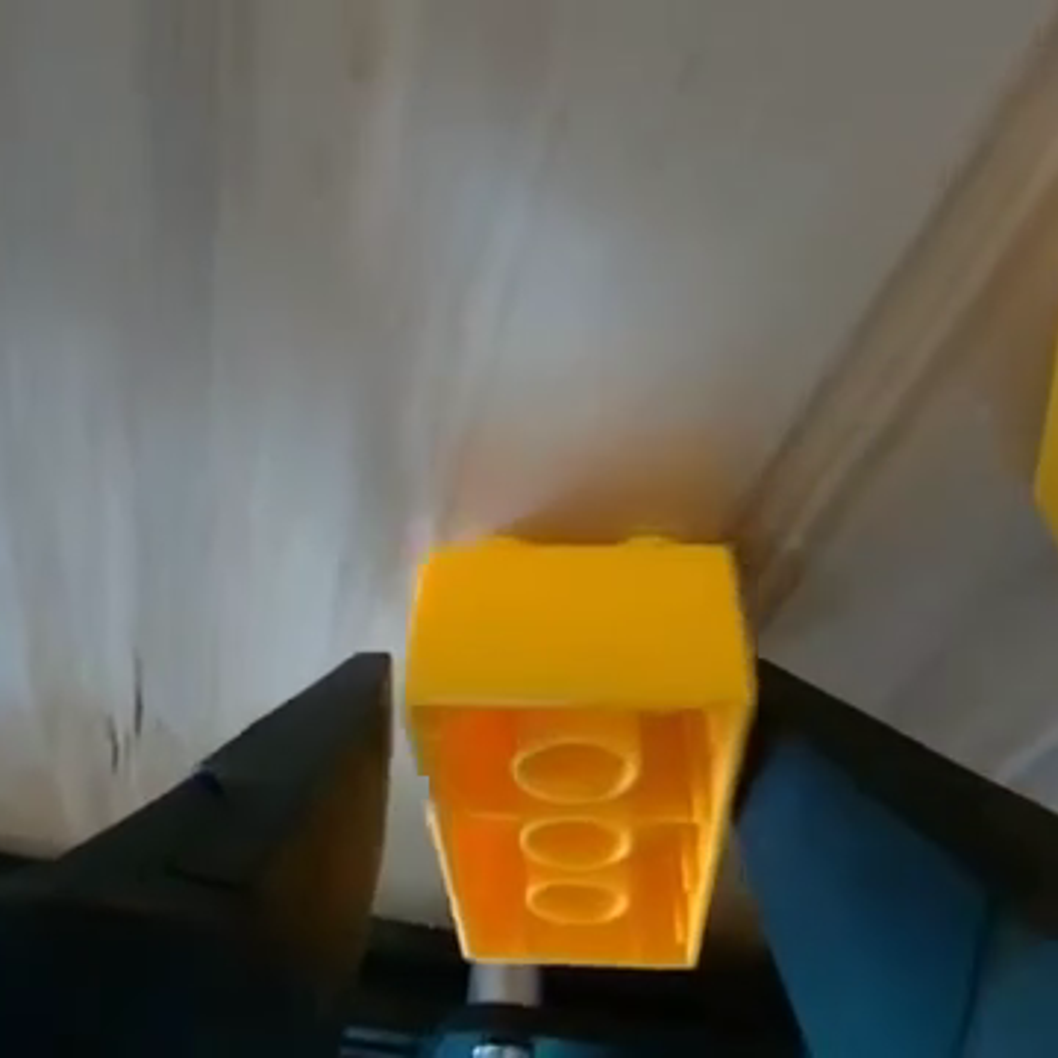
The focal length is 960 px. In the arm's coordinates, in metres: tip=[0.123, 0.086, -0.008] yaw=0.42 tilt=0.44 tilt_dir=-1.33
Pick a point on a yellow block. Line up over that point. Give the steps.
Yellow block: at (571, 636)
Going straight down, the gripper lands at: (571, 704)
Offset right in the image ≈ -0.001 m
Offset up in the image ≈ 0.019 m
Image right, in the arm's axes = (cos(yaw), sin(yaw)) = (cos(0.42), sin(0.42)) = (0.913, 0.408)
Image up, in the arm's axes = (-sin(yaw), cos(yaw)) = (-0.408, 0.913)
Move = offset right × image right + offset up × image up = -0.001 × (0.913, 0.408) + 0.019 × (-0.408, 0.913) = (-0.009, 0.017) m
Target = tip + move = (0.123, 0.086) + (-0.009, 0.017) = (0.114, 0.103) m
Distance to move = √((-0.009)² + 0.017²) = 0.019 m
Lined up before the move (within 0.02 m)? 0.019 < 0.02, so yes
